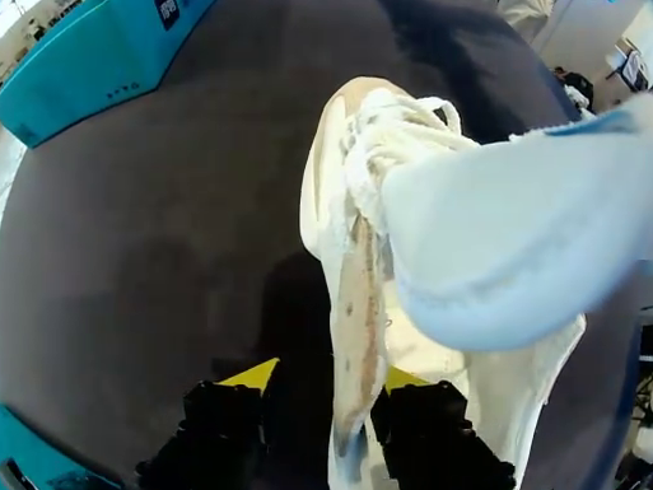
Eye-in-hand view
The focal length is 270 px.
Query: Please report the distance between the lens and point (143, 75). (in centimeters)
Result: Approximately 20.1cm
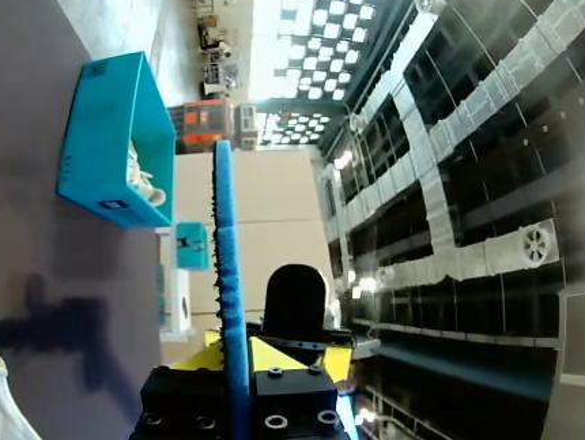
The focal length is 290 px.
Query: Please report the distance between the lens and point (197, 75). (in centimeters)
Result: Approximately 648.9cm
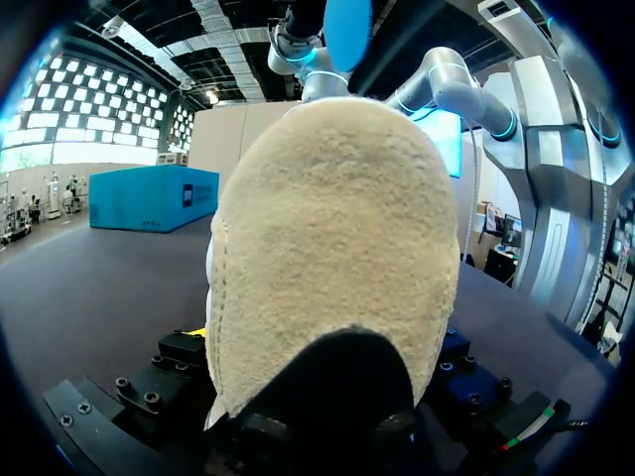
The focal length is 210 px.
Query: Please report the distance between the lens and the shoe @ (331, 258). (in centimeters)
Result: Approximately 4.6cm
